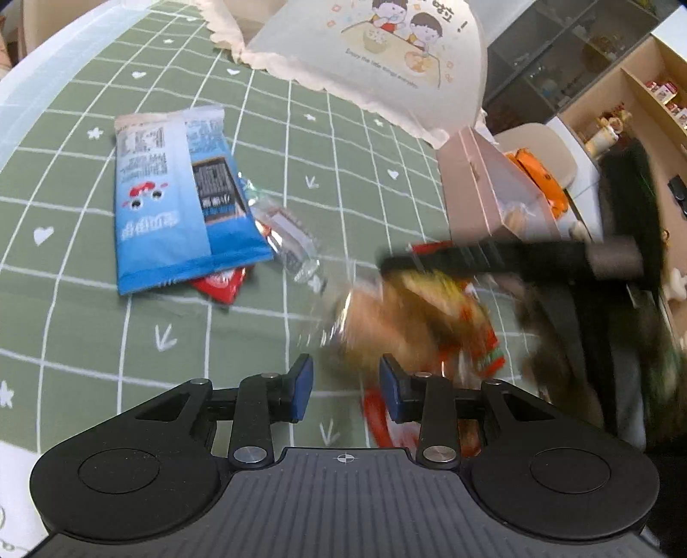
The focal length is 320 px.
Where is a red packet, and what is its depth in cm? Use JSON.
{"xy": [223, 285], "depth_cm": 17.6}
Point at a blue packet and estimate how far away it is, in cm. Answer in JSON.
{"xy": [184, 223], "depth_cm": 16.7}
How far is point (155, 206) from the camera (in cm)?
16.2
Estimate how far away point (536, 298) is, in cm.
16.3
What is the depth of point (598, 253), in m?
0.119
